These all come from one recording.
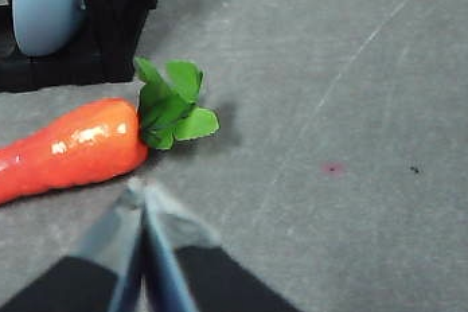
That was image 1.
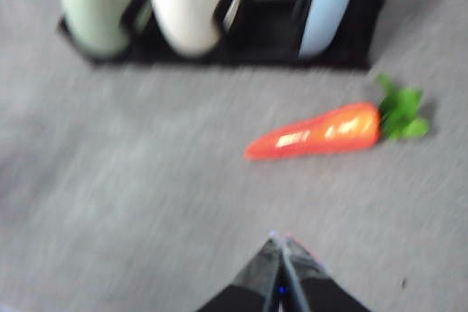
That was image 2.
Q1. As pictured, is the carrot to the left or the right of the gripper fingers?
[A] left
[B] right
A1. [B]

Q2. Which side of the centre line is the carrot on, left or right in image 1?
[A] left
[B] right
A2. [A]

